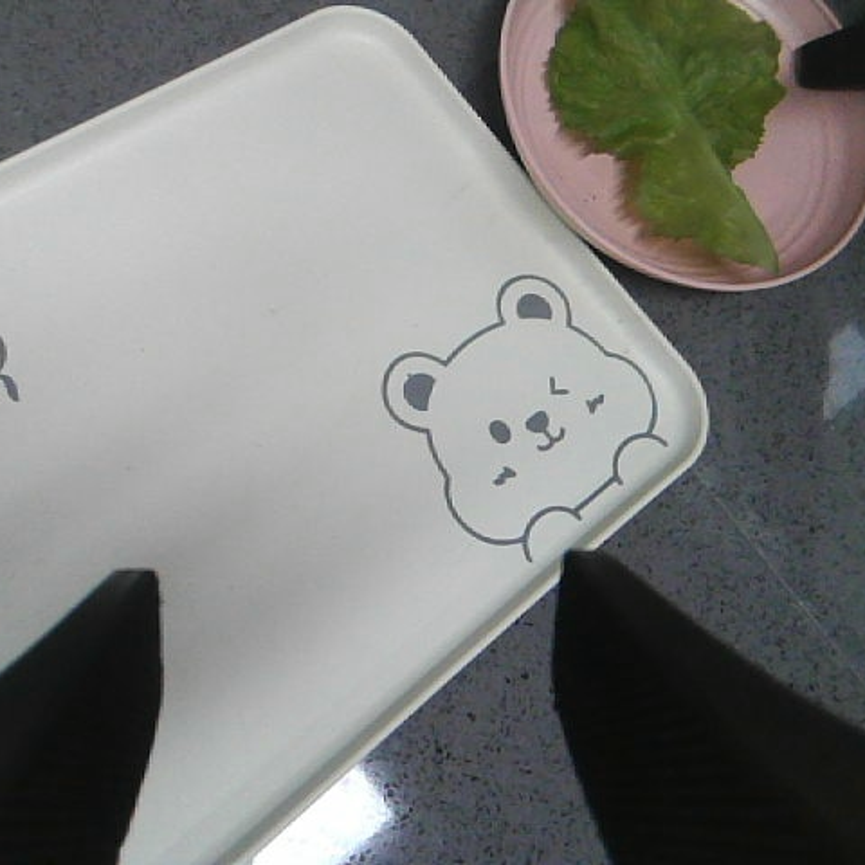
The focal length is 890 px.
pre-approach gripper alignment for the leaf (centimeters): right by 15.9 / up by 5.2
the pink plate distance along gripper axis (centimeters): 36.2
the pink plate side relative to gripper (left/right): right
